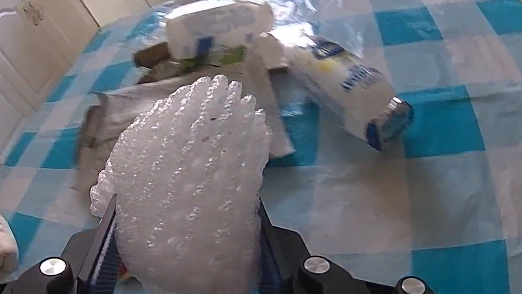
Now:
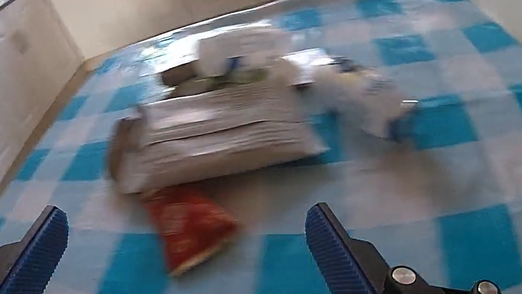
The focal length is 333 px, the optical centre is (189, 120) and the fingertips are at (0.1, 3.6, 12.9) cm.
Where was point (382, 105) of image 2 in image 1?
[361, 102]
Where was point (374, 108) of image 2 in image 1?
[352, 106]
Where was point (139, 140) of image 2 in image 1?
[98, 133]
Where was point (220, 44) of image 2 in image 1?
[187, 24]
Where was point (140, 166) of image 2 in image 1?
[95, 162]
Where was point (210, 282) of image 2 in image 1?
out of view
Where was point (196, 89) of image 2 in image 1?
[168, 72]
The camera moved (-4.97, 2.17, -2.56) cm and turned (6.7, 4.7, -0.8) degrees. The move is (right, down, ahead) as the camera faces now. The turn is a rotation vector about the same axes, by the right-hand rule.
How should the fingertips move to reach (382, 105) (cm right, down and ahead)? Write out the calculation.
Match in image 1: (361, 102)
Lens distortion: too large to triangulate
Depth ~ 19.7 cm
Right of the camera ~ 13.0 cm
Down from the camera ~ -1.0 cm
From the fingertips = (right, down, depth) - fingertips = (13.0, -1.0, 19.7) - (0.1, 3.6, 12.9) = (12.9, -4.6, 6.8) cm
Between the fingers? no
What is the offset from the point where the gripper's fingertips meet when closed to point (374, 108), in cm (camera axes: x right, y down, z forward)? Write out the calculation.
Match in image 1: (352, 106)
Lens distortion: too large to triangulate
Depth ~ 20.2 cm
Right of the camera ~ 12.6 cm
Down from the camera ~ -0.8 cm
From the fingertips = (right, down, depth) - fingertips = (12.6, -0.8, 20.2) - (0.1, 3.6, 12.9) = (12.5, -4.4, 7.3) cm
Between the fingers? no
